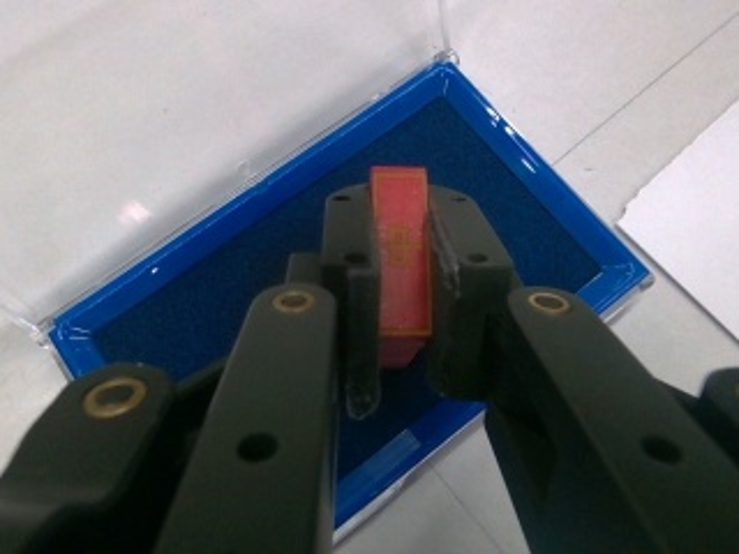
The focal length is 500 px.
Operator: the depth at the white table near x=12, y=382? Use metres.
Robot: 0.136 m.
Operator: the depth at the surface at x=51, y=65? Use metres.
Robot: 0.163 m.
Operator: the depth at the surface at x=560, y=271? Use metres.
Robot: 0.130 m.
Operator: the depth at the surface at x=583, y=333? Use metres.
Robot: 0.074 m.
